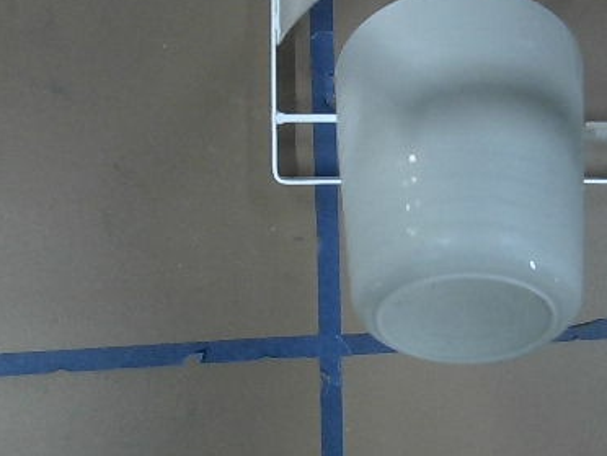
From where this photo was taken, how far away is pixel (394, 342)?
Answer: Depth: 198 millimeters.
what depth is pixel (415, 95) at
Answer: About 191 millimeters from the camera.
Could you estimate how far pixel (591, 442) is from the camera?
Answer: The depth is 357 millimeters.
